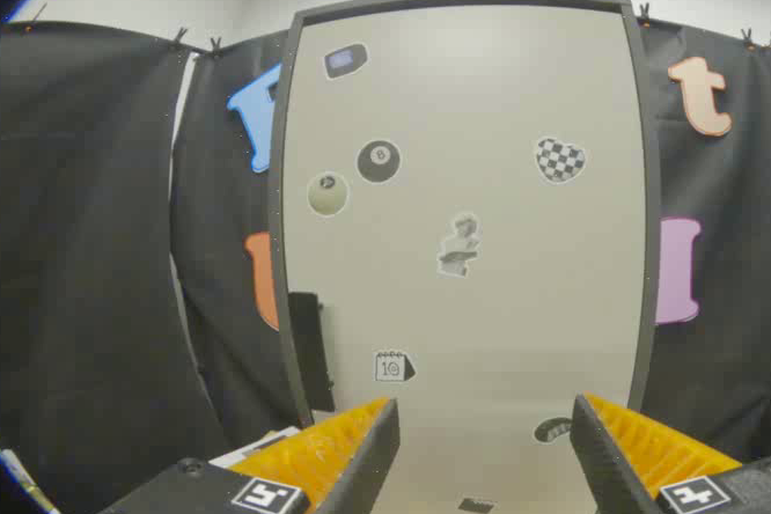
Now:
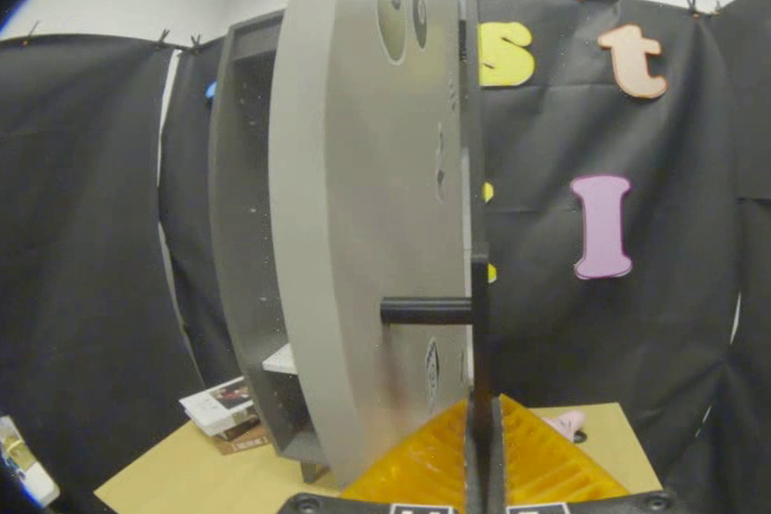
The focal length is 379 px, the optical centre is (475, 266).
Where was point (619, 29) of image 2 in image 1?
[687, 61]
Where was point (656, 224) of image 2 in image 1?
[719, 265]
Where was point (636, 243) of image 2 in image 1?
[702, 287]
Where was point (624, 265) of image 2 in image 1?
[692, 310]
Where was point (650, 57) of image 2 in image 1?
[715, 92]
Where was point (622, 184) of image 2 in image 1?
[693, 227]
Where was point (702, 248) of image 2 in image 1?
[759, 288]
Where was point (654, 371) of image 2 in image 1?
[706, 407]
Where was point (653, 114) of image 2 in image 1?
[719, 152]
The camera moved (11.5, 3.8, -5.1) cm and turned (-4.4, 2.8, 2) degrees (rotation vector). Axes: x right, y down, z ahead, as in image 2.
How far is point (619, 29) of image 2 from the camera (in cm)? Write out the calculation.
In image 1: (687, 61)
Lens distortion: too large to triangulate
Depth by eye ≈ 82.4 cm
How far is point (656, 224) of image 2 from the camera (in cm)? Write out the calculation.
In image 1: (719, 265)
Lens distortion: too large to triangulate
Depth by eye ≈ 94.8 cm
